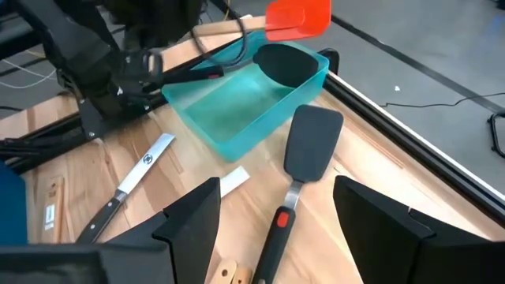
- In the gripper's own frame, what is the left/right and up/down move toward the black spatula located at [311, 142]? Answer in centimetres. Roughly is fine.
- 7 centimetres to the right, 9 centimetres down
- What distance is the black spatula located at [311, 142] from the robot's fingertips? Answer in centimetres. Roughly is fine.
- 30 centimetres
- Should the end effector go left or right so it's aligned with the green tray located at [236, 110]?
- left
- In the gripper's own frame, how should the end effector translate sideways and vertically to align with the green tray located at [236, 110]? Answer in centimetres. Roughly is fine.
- 5 centimetres to the left, 6 centimetres down
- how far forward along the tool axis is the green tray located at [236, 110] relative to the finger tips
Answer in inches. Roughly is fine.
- 15 inches
